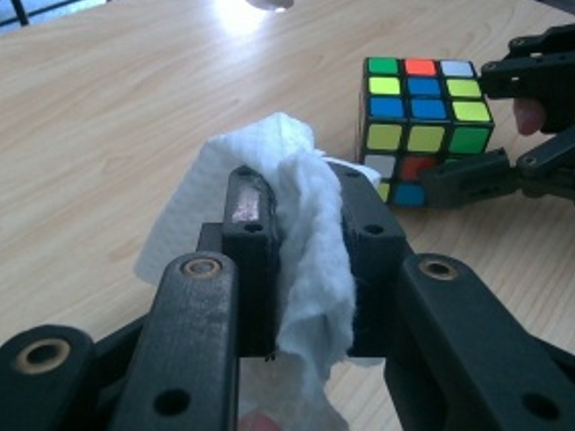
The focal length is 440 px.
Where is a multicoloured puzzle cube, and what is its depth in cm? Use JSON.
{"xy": [425, 121], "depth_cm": 19.8}
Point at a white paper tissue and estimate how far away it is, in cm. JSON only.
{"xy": [270, 146], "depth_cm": 10.2}
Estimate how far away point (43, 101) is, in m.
0.308
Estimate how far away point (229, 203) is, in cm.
9.0
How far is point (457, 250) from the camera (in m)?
0.243
